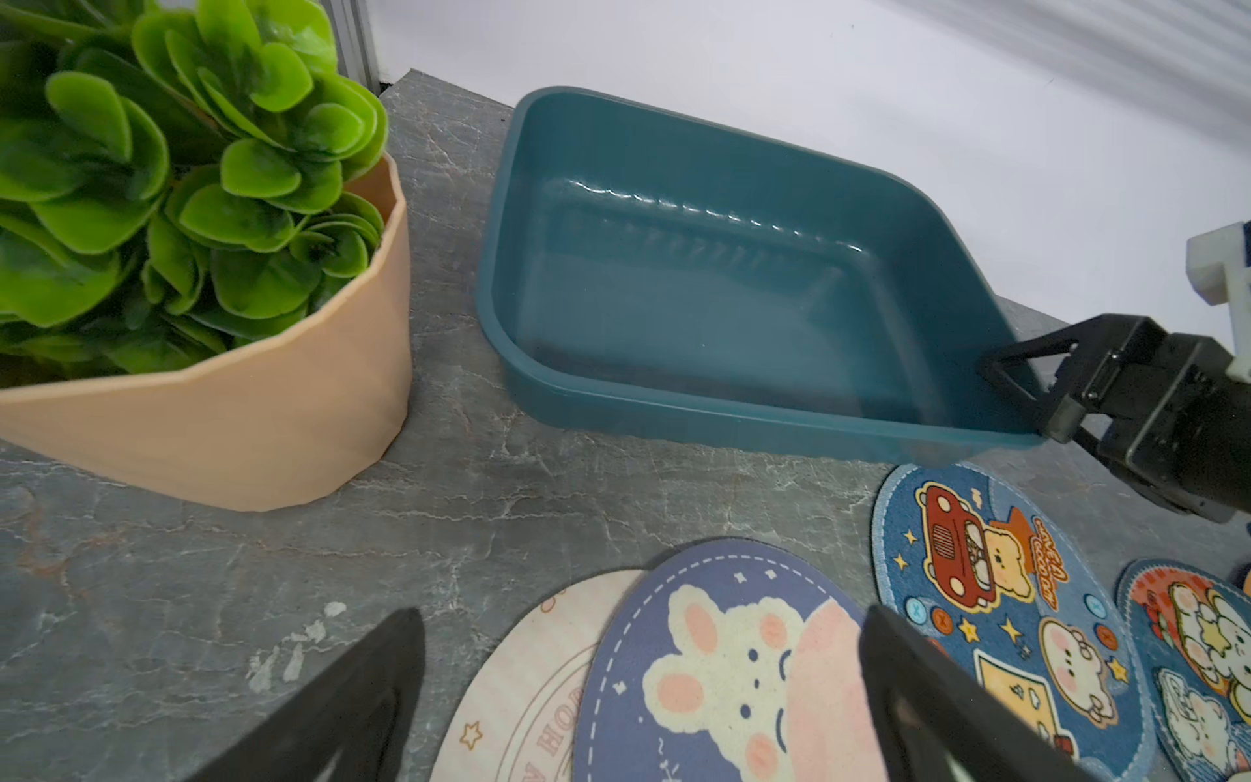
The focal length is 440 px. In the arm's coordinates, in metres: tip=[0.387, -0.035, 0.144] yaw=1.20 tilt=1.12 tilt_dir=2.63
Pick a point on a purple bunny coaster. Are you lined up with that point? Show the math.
Purple bunny coaster: at (731, 671)
Where the gripper would land if lowered vertically: (552, 684)
Gap right in the image ≈ 0.086 m
Gap up in the image ≈ 0.007 m
Image right, in the arm's axes = (cos(yaw), sin(yaw)) = (cos(1.20), sin(1.20)) = (0.362, 0.932)
Image up, in the arm's axes = (-sin(yaw), cos(yaw)) = (-0.932, 0.362)
Move = gap right × image right + gap up × image up = 0.086 × (0.362, 0.932) + 0.007 × (-0.932, 0.362) = (0.025, 0.083) m
Goal = tip + move = (0.387, -0.035) + (0.025, 0.083) = (0.412, 0.048) m
Length of the move = √(0.025² + 0.083²) = 0.087 m
Lined up (within 0.02 m)? 0.087 ≥ 0.02, so no
